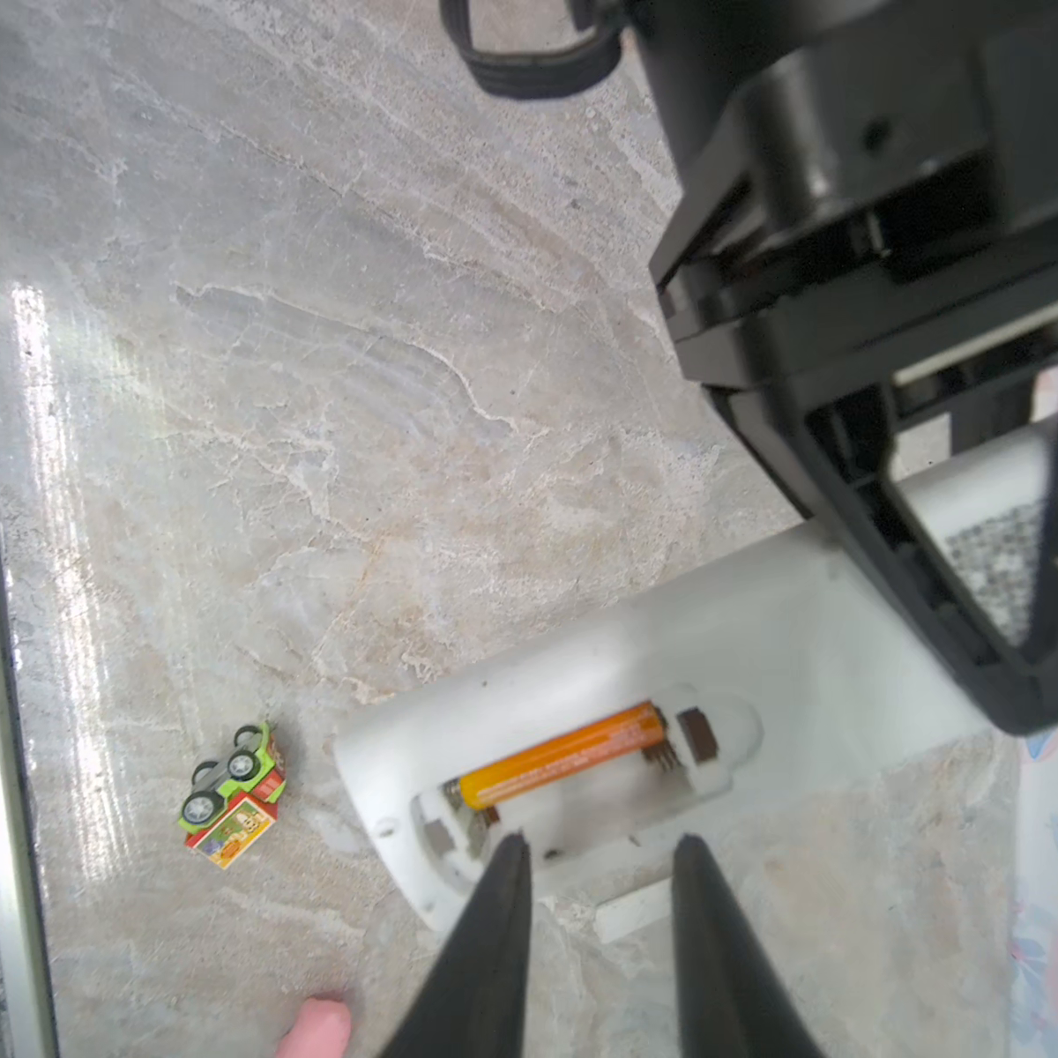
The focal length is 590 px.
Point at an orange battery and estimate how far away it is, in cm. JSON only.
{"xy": [633, 729], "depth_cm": 11.3}
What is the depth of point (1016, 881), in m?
0.586
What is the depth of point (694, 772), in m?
0.115
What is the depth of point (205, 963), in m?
0.297
